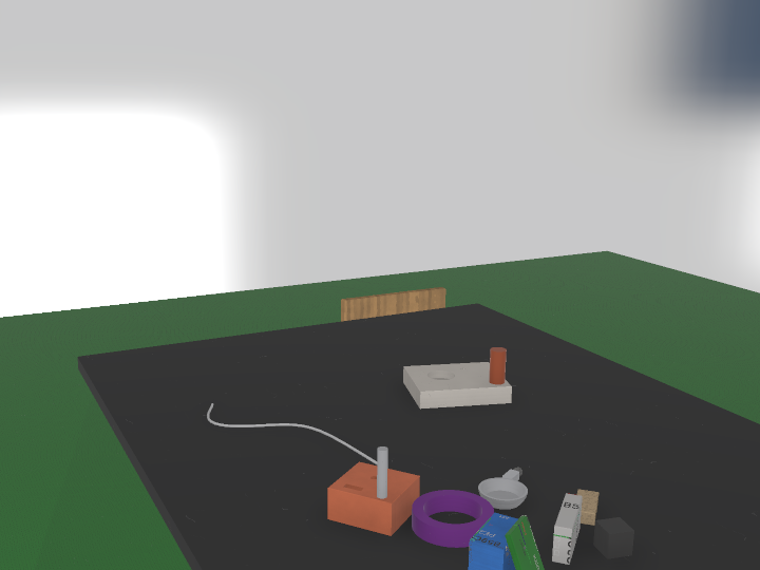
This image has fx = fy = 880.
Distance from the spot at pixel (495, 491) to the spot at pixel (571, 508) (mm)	155 millimeters
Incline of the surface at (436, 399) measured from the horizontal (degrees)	90°
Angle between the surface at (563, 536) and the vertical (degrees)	0°
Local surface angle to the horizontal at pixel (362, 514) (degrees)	90°
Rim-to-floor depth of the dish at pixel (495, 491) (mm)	15 millimeters
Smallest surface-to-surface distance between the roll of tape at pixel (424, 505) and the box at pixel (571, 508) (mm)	82 millimeters
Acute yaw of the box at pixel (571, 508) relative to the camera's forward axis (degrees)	20°
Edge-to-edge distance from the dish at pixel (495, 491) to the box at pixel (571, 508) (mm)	63 millimeters
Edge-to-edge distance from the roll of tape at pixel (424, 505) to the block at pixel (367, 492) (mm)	6 millimeters
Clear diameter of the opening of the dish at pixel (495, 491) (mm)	60 millimeters
